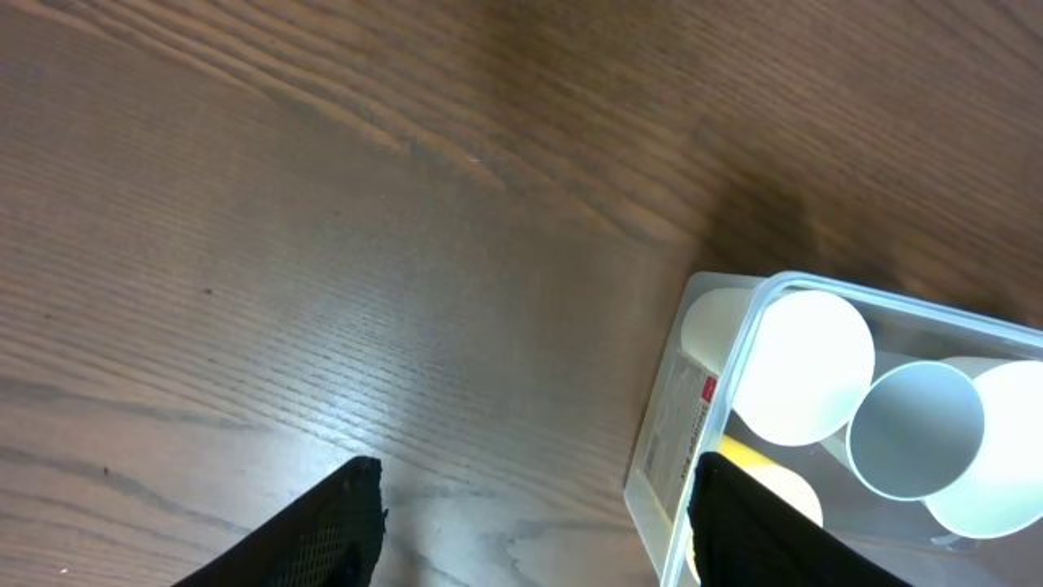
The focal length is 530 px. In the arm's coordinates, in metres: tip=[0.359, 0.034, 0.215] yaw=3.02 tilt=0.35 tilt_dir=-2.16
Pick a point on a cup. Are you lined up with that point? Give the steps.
Cup: at (986, 506)
Spot straight below the gripper: (462, 296)
Error right in the image ~ 0.337 m
Error up in the image ~ -0.135 m
Image right, in the arm's axes = (cos(yaw), sin(yaw)) = (cos(3.02), sin(3.02)) = (-0.993, 0.121)
Image up, in the arm's axes = (-sin(yaw), cos(yaw)) = (-0.121, -0.993)
Move = error right * image right + error up * image up = 0.337 * (-0.993, 0.121) + (-0.135) * (-0.121, -0.993) = (-0.318, 0.175) m
New position = tip + move = (0.359, 0.034) + (-0.318, 0.175) = (0.041, 0.209) m
Length of the move = sqrt((-0.318)**2 + 0.175**2) = 0.363 m
Lined up (within 0.02 m)? 0.363 >= 0.02, so no
